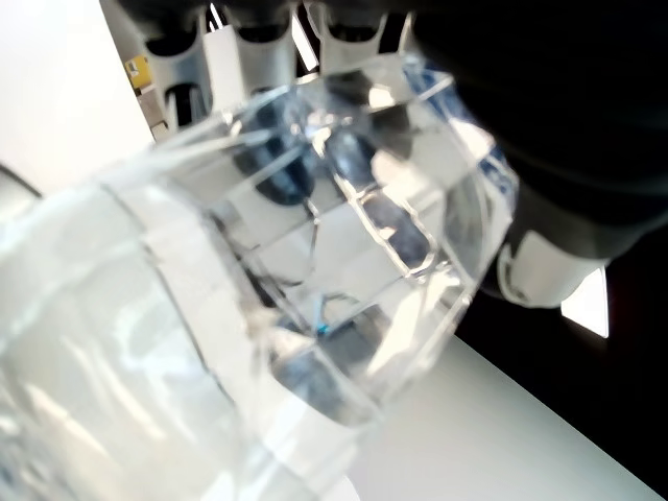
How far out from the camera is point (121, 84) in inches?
21.26

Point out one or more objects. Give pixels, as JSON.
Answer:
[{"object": "bottle", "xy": [260, 313]}]

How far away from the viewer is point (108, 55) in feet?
1.699
